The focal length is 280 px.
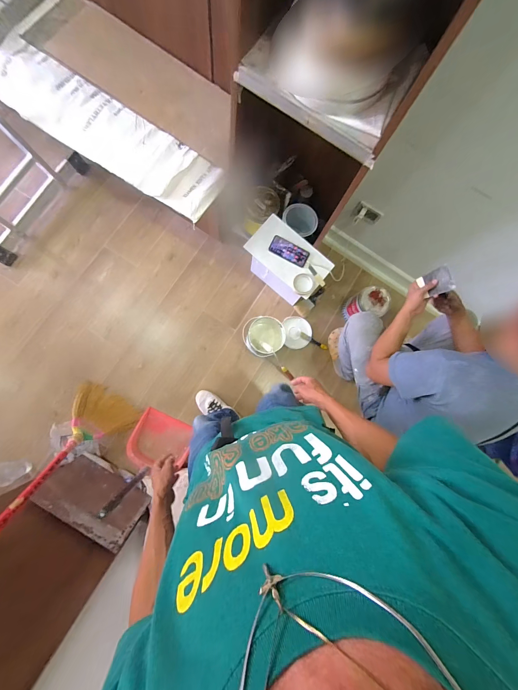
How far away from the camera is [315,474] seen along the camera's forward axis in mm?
282

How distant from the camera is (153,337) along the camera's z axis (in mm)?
1408

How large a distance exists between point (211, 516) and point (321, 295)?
1339 millimetres

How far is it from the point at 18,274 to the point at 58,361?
18.68 inches

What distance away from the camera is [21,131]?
1.256m

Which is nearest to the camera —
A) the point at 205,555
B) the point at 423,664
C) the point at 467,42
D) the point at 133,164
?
the point at 423,664

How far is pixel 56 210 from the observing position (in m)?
1.434

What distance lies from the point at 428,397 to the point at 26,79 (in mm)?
1953

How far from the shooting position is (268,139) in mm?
1155

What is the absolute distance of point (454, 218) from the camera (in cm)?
124.5

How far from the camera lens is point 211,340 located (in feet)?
4.607

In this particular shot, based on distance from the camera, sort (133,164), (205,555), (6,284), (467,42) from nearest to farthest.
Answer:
(205,555) → (467,42) → (133,164) → (6,284)

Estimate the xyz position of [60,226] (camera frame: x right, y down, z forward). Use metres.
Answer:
(-1.021, -0.611, 1.444)

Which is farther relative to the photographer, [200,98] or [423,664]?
[200,98]

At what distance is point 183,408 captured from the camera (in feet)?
4.466

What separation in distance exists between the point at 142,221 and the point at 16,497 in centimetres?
131.3

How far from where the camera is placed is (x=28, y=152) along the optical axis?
129.7 cm

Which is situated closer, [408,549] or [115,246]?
[408,549]

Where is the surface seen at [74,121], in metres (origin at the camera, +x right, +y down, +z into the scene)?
(-0.740, -0.898, 1.124)

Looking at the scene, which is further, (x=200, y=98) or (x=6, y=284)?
(x=6, y=284)

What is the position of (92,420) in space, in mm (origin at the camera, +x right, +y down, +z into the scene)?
(-757, 345, 1273)

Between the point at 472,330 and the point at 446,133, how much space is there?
747 millimetres

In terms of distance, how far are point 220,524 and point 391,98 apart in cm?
96.4
